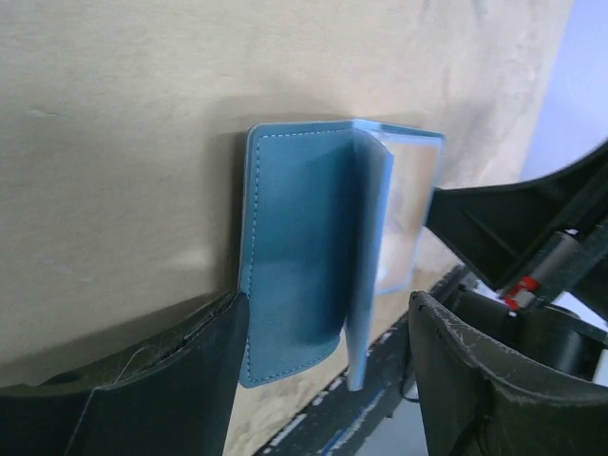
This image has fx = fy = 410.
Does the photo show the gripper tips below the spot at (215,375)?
no
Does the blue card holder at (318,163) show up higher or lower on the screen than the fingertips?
higher
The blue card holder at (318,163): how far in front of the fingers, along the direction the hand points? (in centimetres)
3.9 centimetres
